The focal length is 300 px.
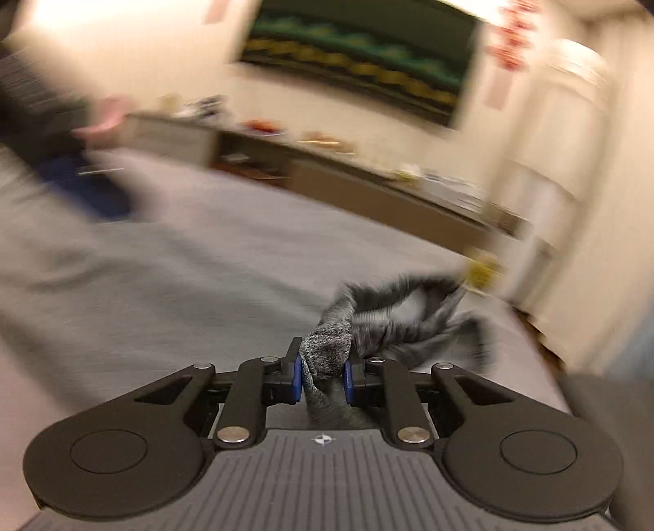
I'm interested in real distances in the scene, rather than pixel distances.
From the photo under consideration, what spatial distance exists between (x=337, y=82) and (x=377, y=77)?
0.244 metres

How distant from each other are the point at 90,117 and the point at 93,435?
2.891 meters

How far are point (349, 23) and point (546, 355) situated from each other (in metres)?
2.224

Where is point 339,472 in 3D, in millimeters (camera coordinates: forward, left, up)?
(50, -3, -37)

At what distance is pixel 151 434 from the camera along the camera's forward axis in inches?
2.11

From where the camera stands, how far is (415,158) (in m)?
1.781

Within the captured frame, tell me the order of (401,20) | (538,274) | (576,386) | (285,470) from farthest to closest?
1. (538,274)
2. (401,20)
3. (576,386)
4. (285,470)

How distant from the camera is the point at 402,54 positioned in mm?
1379

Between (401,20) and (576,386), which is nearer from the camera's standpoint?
(576,386)

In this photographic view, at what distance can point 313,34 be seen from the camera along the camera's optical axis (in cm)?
137.0

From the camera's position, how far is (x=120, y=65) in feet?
5.042

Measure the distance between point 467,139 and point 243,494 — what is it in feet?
6.838

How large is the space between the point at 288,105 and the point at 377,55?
629 mm

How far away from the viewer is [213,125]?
1504 millimetres

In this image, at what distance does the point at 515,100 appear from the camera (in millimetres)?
1476

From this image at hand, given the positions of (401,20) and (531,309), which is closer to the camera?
(401,20)

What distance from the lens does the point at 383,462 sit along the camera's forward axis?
0.052m

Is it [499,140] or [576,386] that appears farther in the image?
[499,140]

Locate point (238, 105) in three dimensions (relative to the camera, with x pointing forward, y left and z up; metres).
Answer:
(1.709, 0.557, 1.121)

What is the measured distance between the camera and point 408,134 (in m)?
1.708

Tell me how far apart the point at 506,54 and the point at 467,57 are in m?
0.367

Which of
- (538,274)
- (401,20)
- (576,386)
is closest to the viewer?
(576,386)

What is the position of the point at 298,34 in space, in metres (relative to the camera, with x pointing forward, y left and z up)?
(1.378, 0.155, 1.423)
